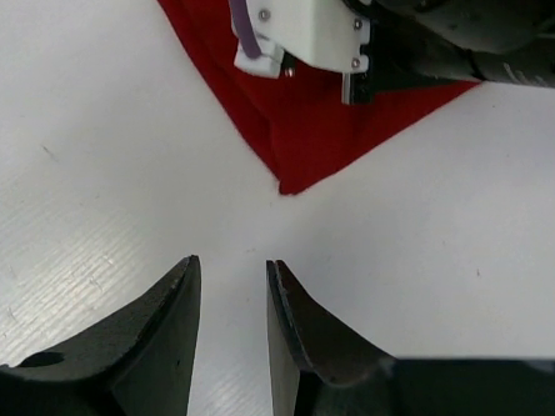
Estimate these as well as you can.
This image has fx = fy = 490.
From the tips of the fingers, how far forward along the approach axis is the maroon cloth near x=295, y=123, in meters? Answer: Approximately 0.188 meters.
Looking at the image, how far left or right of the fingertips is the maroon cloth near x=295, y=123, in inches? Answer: Just about 1.4 inches to the right.
